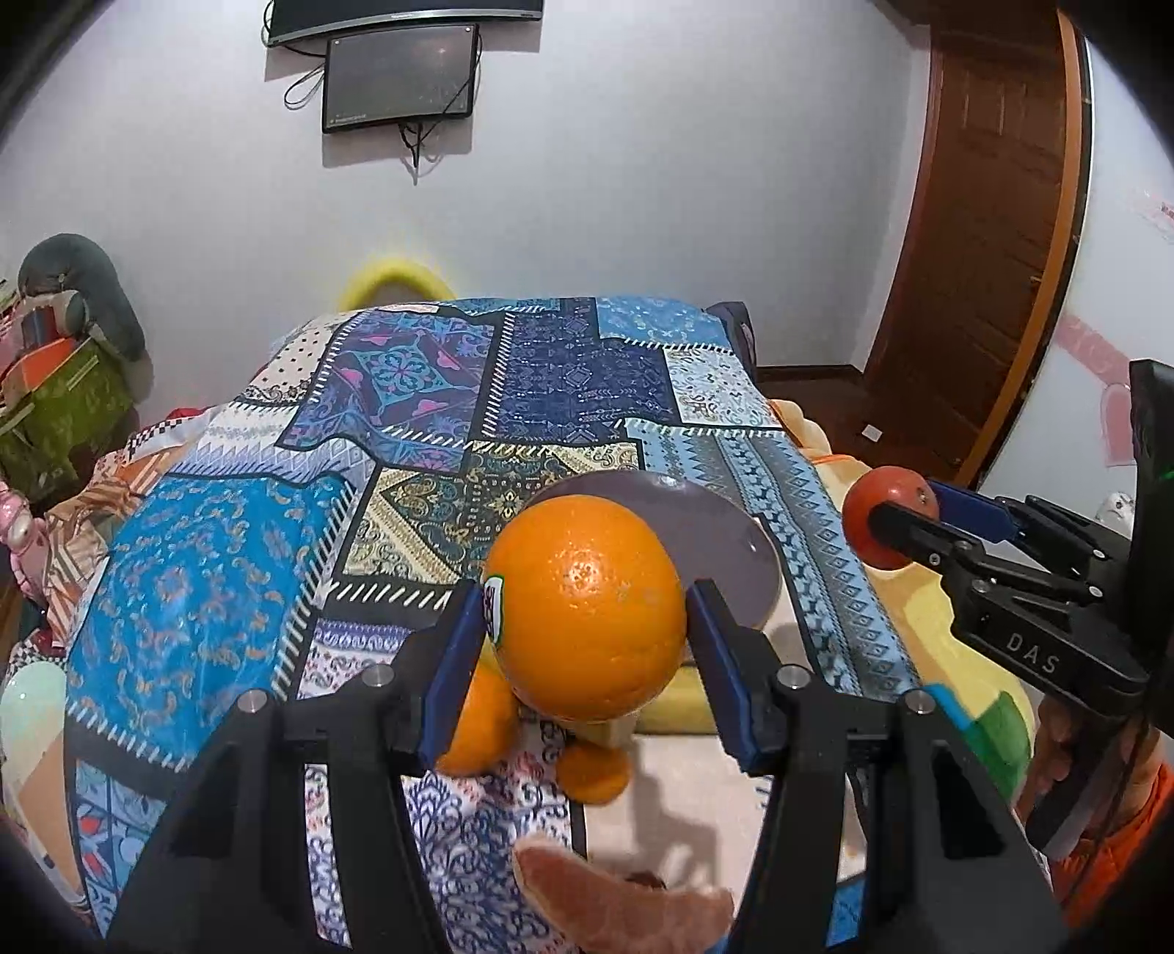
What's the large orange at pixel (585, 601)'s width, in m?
0.050 metres

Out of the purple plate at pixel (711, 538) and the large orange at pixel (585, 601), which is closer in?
the large orange

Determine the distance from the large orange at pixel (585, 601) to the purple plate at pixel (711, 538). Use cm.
25.9 centimetres

